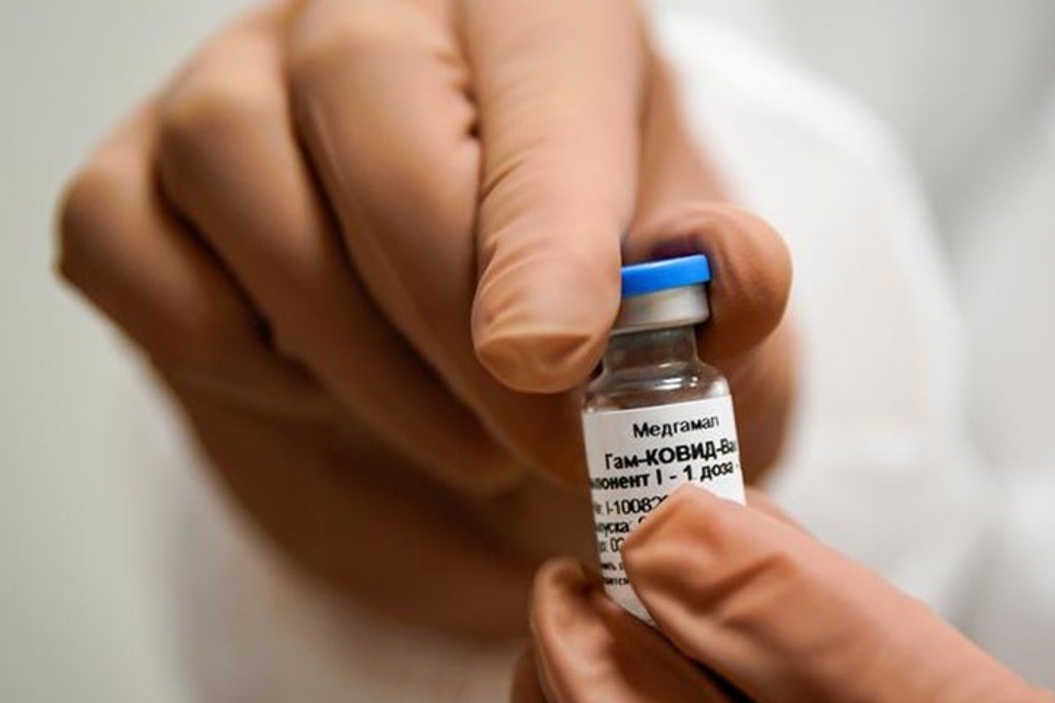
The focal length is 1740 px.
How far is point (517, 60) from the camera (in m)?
0.214
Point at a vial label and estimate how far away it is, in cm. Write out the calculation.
Position in the image: (652, 472)
Opposite edges: (600, 562), (725, 396)
Apparent size = sqrt((725 - 600)**2 + (562 - 396)**2) = 208 px
Physical size ~ 2.1 cm
Distance from the camera = focal length * physical size / apparent size = 1740 * 2.1 / 208 = 17.6 cm
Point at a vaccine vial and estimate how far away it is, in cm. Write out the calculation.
Position in the image: (655, 412)
Opposite edges: (629, 610), (675, 258)
Apparent size = sqrt((675 - 629)**2 + (610 - 258)**2) = 355 px
Physical size ~ 3.7 cm
Distance from the camera = focal length * physical size / apparent size = 1740 * 3.7 / 355 = 18.1 cm
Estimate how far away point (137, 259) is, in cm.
22.3
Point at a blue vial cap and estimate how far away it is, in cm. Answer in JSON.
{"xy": [665, 274], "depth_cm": 17.9}
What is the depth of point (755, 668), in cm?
17.6
